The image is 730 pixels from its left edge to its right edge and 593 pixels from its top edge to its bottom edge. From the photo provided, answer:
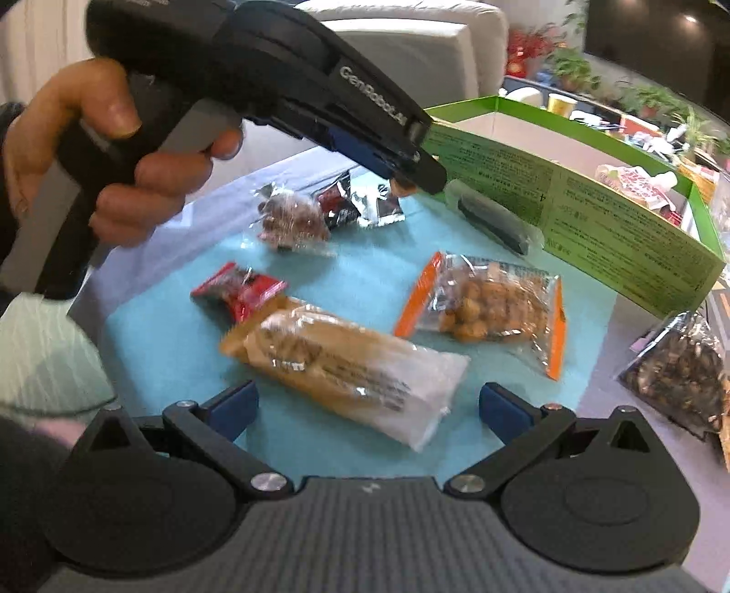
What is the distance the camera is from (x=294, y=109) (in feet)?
0.388

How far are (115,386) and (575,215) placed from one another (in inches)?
12.46

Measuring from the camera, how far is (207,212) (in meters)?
0.275

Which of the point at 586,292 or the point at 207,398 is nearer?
the point at 207,398

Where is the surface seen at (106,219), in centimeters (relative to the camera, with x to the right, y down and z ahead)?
(-10.7, -3.4, 10.5)

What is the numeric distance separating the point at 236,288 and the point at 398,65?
27.04 inches

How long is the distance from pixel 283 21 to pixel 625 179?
1.037 feet

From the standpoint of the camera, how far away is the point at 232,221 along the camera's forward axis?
10.32 inches

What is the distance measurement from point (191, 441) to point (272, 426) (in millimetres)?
80

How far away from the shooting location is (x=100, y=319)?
0.187 metres

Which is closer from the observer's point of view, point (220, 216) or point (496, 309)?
point (496, 309)

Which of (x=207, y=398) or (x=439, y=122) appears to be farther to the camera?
(x=439, y=122)

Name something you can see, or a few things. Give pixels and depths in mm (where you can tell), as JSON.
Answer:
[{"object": "long tan bread pack", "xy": [347, 365]}, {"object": "red pack", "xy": [242, 292], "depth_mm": 188}, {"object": "box", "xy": [616, 219], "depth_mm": 177}, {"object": "dark bar", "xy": [493, 219], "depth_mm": 231}]

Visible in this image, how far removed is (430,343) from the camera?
17.5 cm

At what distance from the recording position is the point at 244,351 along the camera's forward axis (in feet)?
0.515

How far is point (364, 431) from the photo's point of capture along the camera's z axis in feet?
0.465

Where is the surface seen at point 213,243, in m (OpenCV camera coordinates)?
(-0.121, -0.046, 0.240)

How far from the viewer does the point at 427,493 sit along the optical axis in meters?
0.053
